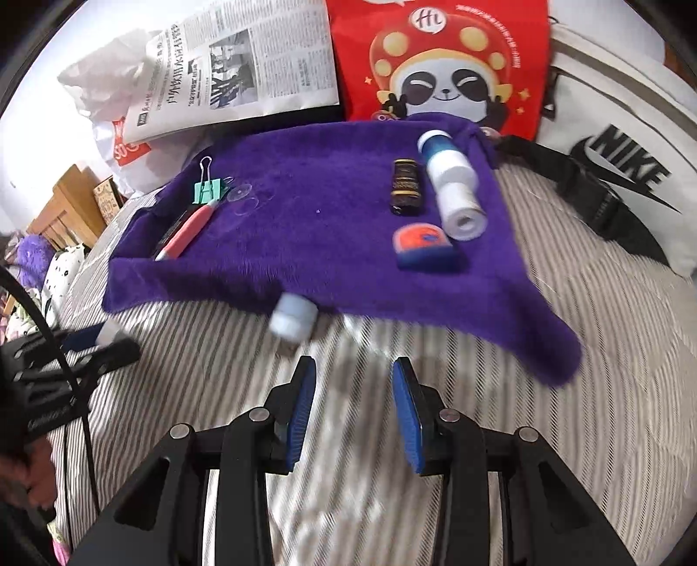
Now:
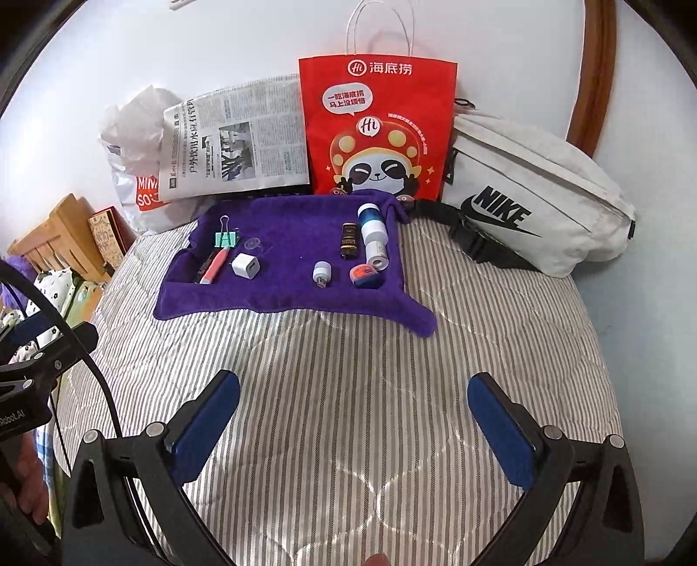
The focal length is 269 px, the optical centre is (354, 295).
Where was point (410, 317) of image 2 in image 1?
[538, 336]
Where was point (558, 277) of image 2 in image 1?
[684, 276]
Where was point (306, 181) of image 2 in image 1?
[334, 100]
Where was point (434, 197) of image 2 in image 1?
[529, 137]
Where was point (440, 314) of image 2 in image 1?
[576, 330]
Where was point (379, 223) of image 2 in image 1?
[460, 156]
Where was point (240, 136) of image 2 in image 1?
[236, 50]
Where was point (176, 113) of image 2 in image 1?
[160, 42]
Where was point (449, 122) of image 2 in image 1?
[546, 28]
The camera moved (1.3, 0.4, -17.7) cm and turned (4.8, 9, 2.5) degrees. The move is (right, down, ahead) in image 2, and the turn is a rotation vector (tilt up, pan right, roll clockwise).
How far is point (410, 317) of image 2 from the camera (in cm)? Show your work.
Match in image 1: (538, 336)
Lens distortion: too large to triangulate
Depth ≈ 30.0 cm
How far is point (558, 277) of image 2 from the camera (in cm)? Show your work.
Match in image 1: (684, 276)
Lens distortion: too large to triangulate
Depth ≈ 35.5 cm
